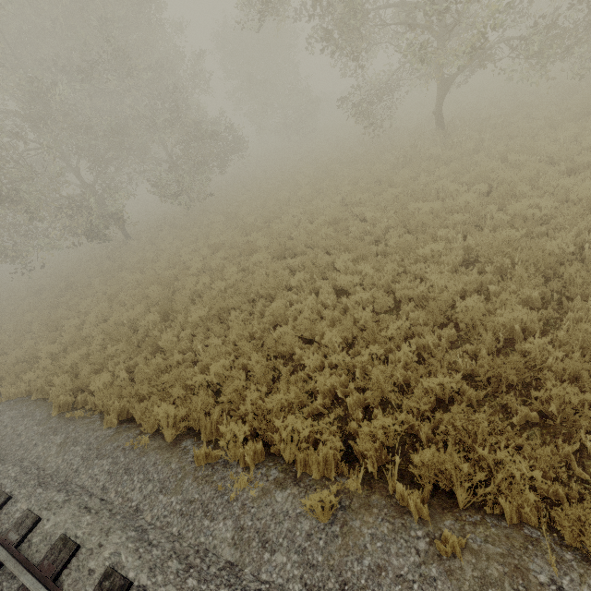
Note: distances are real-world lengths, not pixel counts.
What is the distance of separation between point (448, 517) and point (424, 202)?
9.23 meters

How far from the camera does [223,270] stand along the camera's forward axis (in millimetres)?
11516

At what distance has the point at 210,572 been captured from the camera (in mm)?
3426

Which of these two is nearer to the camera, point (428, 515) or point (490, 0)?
point (428, 515)

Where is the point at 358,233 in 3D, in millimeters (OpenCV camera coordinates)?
(2064, -2034, 9641)

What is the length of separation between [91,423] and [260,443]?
4.59 meters

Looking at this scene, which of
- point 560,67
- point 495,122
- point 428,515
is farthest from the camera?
point 560,67

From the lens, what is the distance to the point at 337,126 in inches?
1196

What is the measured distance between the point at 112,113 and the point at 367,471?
2512 centimetres

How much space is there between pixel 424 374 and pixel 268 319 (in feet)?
13.5

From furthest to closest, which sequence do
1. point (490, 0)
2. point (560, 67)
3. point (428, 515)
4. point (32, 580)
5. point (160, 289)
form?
point (560, 67)
point (490, 0)
point (160, 289)
point (32, 580)
point (428, 515)

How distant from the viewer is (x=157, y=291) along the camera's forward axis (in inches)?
452

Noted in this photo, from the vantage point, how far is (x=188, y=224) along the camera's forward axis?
62.8ft

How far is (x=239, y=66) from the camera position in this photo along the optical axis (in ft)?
89.6

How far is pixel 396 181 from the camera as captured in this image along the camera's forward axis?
11.9 m

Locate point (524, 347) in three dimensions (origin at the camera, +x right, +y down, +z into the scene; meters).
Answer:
(3.62, 0.82, 4.66)

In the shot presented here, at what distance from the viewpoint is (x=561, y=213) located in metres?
6.81

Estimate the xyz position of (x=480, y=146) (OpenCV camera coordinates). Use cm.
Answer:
(749, -603, 1195)

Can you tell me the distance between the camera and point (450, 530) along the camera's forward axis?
309cm

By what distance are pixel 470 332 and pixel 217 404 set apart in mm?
5027

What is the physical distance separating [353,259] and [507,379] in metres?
5.30

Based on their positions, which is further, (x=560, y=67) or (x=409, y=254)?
(x=560, y=67)

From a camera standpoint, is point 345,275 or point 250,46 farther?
point 250,46
